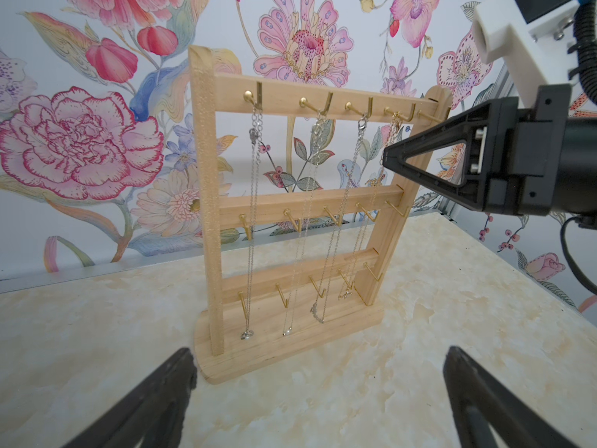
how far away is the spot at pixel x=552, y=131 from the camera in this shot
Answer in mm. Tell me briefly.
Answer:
From the viewpoint of this photo, the spot at pixel x=552, y=131 is 121 millimetres away.
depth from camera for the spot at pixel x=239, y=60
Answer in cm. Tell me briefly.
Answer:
The spot at pixel x=239, y=60 lies at roughly 33.3 centimetres from the camera.
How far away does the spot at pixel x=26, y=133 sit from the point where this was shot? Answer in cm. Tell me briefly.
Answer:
The z-distance from the camera to the spot at pixel x=26, y=133 is 30.4 centimetres.
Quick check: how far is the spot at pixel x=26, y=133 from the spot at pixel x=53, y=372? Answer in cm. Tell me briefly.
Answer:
From the spot at pixel x=26, y=133 to the spot at pixel x=53, y=372 it is 23.7 centimetres.
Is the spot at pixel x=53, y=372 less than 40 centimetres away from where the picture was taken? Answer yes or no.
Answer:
yes
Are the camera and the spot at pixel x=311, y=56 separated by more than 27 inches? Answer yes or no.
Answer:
no
